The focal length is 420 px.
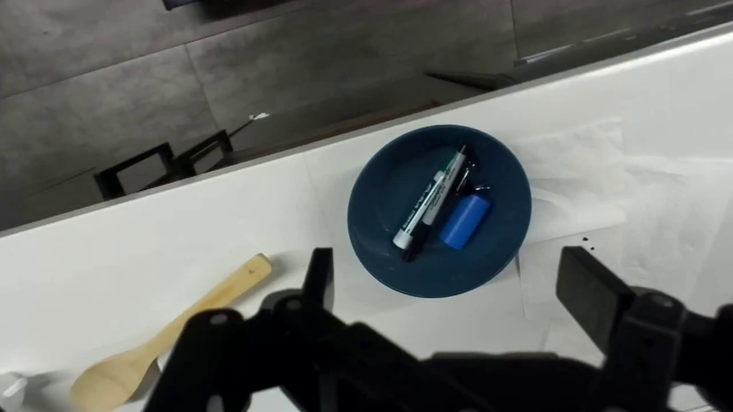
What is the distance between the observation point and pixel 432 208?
1.384 feet

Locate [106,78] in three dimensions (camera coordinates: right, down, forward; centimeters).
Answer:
(-73.8, -36.7, 117.9)

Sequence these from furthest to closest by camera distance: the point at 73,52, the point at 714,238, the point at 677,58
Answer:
the point at 73,52, the point at 714,238, the point at 677,58

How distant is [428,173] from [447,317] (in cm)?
19.0

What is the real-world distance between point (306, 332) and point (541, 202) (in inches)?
16.23

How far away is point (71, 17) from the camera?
112.5 cm

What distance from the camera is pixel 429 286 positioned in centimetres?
42.4

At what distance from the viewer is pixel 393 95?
1227 mm

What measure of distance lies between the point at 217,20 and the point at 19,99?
617mm

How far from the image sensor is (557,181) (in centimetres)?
45.0

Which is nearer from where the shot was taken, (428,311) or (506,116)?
(506,116)

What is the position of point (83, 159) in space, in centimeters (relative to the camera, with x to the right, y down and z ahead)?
(-85.0, -14.7, 125.0)

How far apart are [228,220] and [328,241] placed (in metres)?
0.111

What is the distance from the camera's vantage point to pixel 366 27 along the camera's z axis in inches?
45.13

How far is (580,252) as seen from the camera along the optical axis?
0.482 feet

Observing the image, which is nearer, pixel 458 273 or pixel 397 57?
pixel 458 273

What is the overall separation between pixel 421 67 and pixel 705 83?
0.844 metres

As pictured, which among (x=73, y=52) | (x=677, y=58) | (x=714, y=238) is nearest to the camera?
(x=677, y=58)

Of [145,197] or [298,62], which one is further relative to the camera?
[298,62]

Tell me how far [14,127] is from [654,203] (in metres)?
1.552

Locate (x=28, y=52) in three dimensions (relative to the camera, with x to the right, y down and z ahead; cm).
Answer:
(-93.0, -42.8, 115.0)

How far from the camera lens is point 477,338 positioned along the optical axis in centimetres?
52.6

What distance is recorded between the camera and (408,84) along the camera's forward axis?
1.216 meters
